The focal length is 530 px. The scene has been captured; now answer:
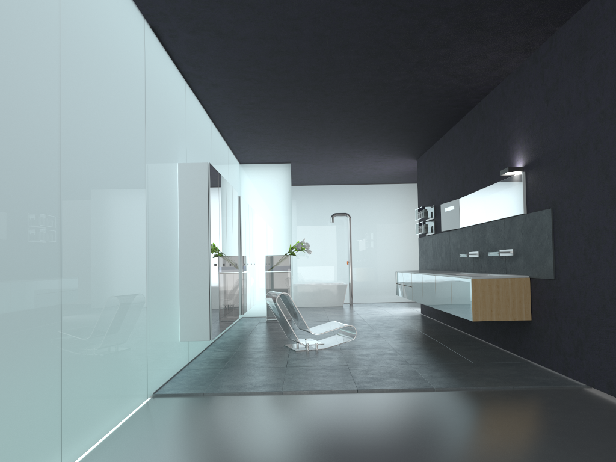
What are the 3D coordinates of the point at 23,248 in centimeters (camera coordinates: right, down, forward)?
(-158, 3, 296)

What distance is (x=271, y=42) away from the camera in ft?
19.7

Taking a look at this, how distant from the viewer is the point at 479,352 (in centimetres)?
742

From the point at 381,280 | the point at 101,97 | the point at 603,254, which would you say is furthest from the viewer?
the point at 381,280

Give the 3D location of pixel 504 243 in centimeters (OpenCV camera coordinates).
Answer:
(275, 2, 747)

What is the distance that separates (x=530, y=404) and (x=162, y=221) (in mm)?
4134

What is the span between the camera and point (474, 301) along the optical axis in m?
6.64

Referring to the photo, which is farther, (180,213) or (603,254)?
(180,213)

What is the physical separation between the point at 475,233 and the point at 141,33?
5902 millimetres

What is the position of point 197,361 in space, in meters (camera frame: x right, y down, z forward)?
(-1.50, 1.60, 7.20)

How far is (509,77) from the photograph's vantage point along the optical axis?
23.6 feet

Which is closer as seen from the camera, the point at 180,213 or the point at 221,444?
the point at 221,444

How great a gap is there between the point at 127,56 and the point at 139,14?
674 mm

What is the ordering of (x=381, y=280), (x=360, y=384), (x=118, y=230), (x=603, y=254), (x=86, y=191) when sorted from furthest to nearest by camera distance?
(x=381, y=280) > (x=360, y=384) > (x=603, y=254) > (x=118, y=230) > (x=86, y=191)

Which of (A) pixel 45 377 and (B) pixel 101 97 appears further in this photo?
(B) pixel 101 97

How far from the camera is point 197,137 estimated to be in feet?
25.9

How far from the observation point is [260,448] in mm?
3795

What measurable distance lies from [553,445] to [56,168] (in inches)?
151

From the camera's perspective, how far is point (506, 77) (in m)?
7.34

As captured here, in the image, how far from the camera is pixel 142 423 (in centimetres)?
445

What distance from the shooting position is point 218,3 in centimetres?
510

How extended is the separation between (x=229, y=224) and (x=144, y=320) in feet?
11.0

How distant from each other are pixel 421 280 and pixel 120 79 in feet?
21.2
